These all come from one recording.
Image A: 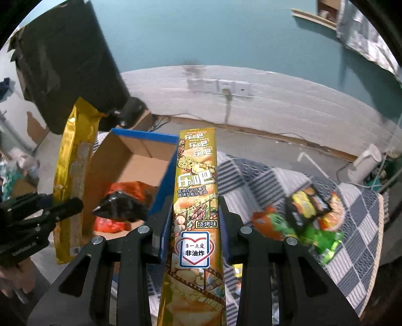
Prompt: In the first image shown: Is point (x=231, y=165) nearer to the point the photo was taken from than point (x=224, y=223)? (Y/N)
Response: N.

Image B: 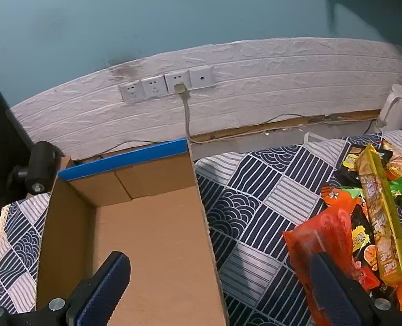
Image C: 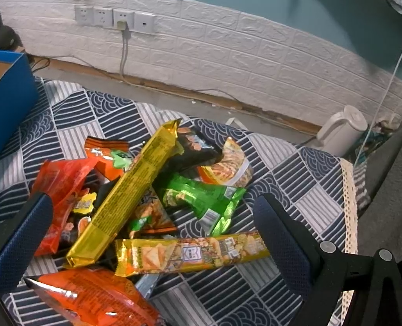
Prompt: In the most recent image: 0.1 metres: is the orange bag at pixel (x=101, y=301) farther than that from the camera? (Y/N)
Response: Y.

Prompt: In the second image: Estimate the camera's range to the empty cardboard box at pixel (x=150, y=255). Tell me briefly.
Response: Estimated at 0.341 metres.

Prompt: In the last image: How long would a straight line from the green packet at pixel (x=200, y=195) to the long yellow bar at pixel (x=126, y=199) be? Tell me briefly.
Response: I'd say 0.095 metres.

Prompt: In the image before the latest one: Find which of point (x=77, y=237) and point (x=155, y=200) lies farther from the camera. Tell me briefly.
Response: Point (x=155, y=200), it's more distant.

